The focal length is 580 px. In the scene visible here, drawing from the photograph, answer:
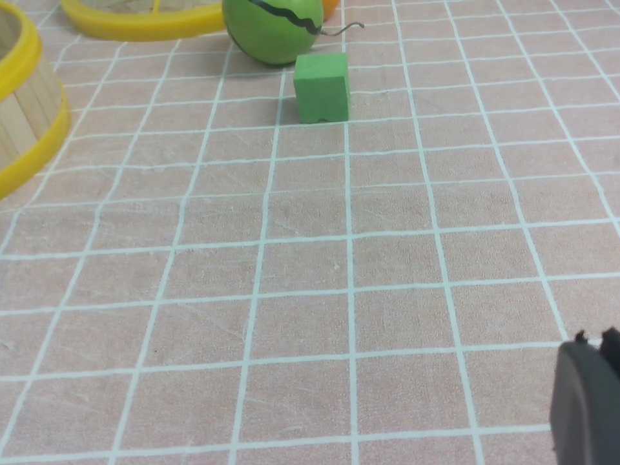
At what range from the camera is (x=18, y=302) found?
31.0cm

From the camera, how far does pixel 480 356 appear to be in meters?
0.249

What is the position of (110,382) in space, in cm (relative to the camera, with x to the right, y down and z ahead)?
(-8.7, 6.6, 26.5)

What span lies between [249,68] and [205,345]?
275 mm

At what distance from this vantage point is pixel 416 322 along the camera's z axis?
0.267 m

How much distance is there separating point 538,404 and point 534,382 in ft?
0.034

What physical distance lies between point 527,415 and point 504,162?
172 millimetres

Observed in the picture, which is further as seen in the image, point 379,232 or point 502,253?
point 379,232

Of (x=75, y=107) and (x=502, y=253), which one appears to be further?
(x=75, y=107)

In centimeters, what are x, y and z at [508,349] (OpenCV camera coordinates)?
(8.7, 5.1, 24.9)

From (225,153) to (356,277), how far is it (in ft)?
0.477

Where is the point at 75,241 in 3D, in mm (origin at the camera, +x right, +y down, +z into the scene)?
(-130, 5, 341)

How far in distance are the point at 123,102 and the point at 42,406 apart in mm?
262

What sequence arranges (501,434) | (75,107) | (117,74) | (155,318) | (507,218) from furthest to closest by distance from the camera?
1. (117,74)
2. (75,107)
3. (507,218)
4. (155,318)
5. (501,434)

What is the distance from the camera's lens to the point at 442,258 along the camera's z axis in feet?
0.968

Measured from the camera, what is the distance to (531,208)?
316mm

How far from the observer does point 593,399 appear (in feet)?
0.281

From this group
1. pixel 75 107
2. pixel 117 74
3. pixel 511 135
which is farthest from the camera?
pixel 117 74

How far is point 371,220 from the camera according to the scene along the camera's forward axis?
0.325 meters

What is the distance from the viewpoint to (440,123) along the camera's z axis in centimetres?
38.9

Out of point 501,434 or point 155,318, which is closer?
point 501,434

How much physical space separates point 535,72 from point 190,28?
295 mm

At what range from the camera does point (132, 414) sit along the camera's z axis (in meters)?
0.251
